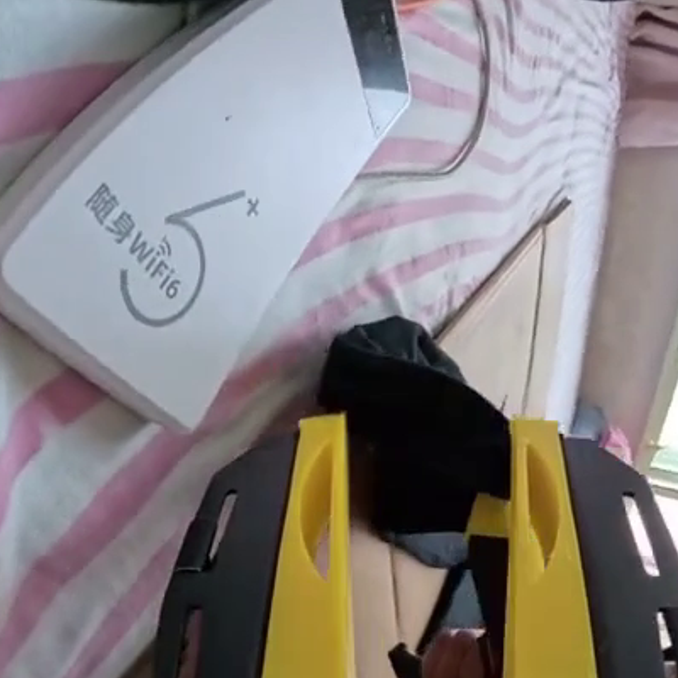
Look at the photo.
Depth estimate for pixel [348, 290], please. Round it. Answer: About 0.27 meters from the camera.
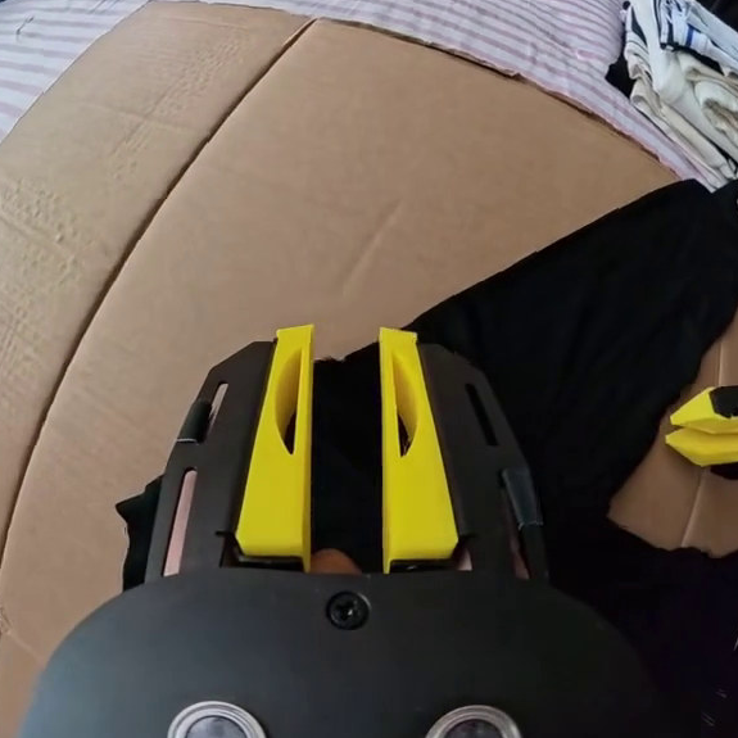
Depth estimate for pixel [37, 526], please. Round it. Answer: About 0.22 meters from the camera.
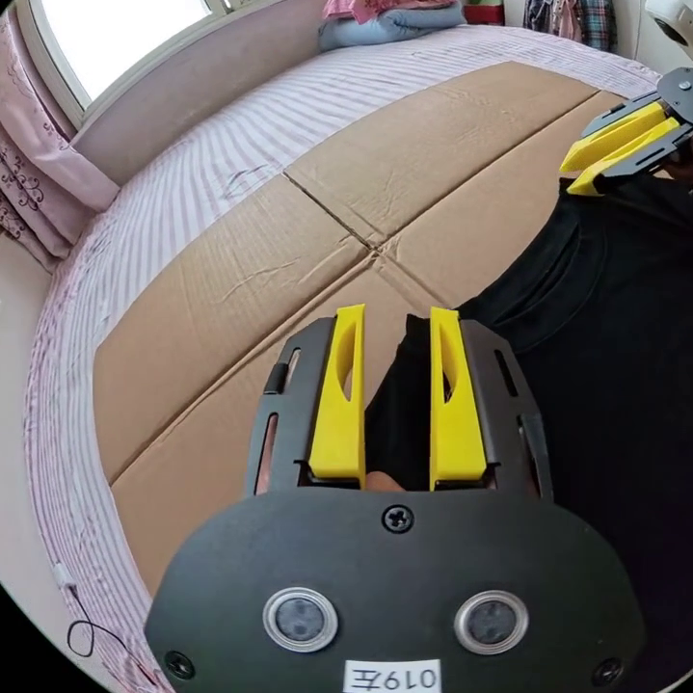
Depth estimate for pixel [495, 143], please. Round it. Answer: About 0.32 meters from the camera.
